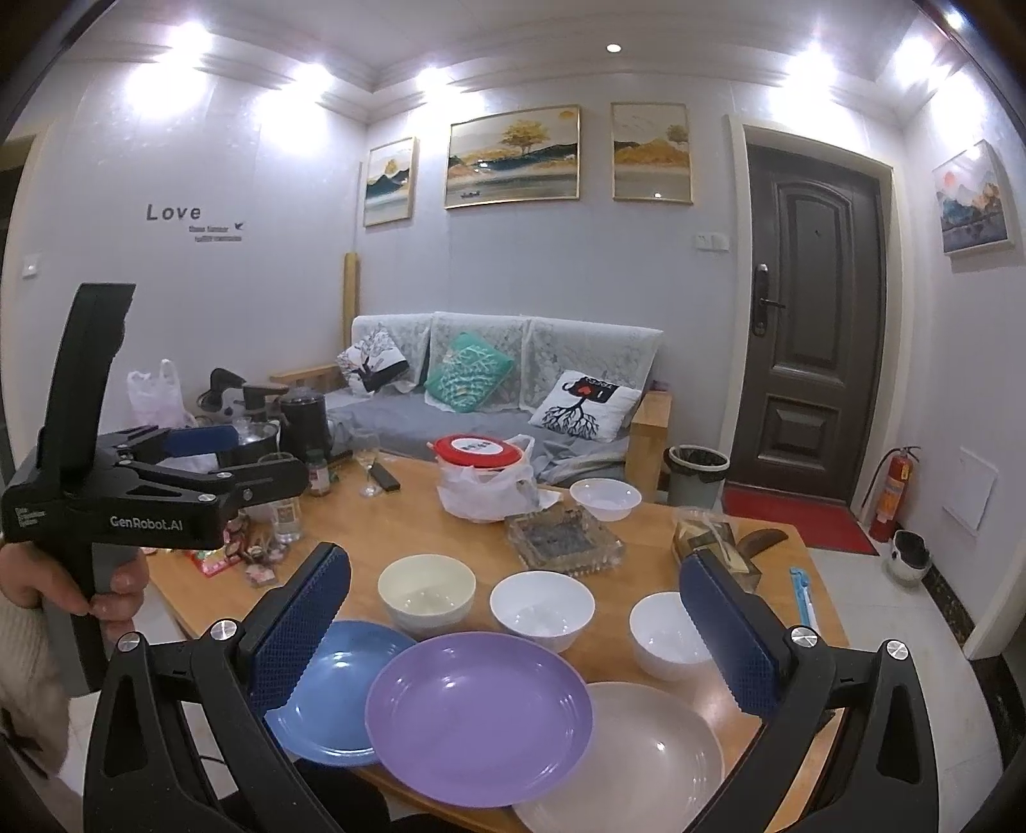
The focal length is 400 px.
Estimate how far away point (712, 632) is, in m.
0.082
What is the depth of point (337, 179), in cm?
201.1
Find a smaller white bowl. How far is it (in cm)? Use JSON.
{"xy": [539, 605], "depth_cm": 46.6}
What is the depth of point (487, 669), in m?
0.344
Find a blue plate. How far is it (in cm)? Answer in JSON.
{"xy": [319, 724], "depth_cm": 27.5}
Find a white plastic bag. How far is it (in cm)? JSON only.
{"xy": [482, 496], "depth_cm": 66.2}
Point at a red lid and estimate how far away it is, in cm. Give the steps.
Location: (461, 449)
Endpoints: (433, 445), (521, 457)
Size in the image = √((521 - 433)² + (457 - 445)²) = 89 px
Actual size ≈ 17.0 cm
Depth = focal length × actual size / size in the image = 400 × 17.0 / 89 = 76.4 cm
